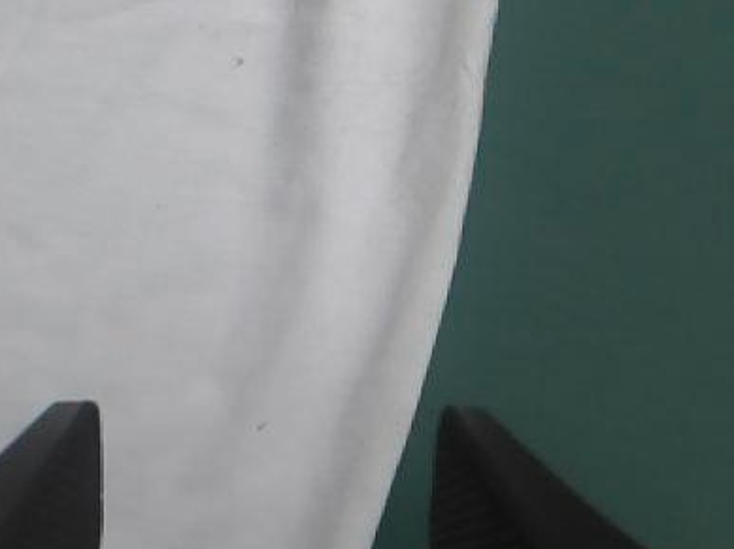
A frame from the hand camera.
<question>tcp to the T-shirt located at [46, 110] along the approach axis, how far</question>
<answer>17.4 centimeters.</answer>
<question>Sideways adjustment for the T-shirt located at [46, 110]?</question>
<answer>6.6 centimeters to the left.</answer>
